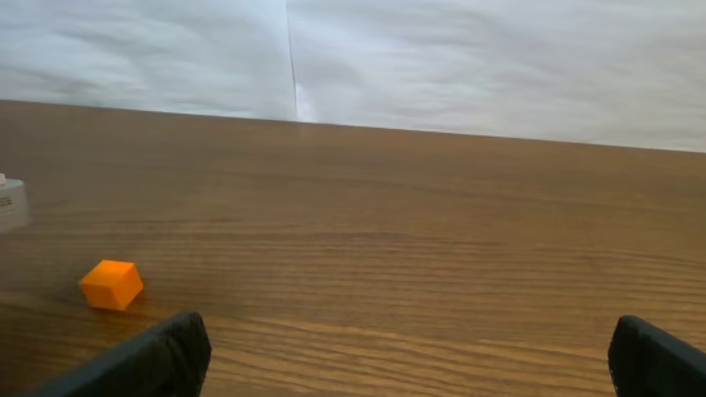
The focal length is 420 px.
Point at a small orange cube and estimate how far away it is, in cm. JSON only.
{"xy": [111, 282], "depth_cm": 31.3}
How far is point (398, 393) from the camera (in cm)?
27.0
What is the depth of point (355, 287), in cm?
35.3
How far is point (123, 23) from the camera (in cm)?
59.1
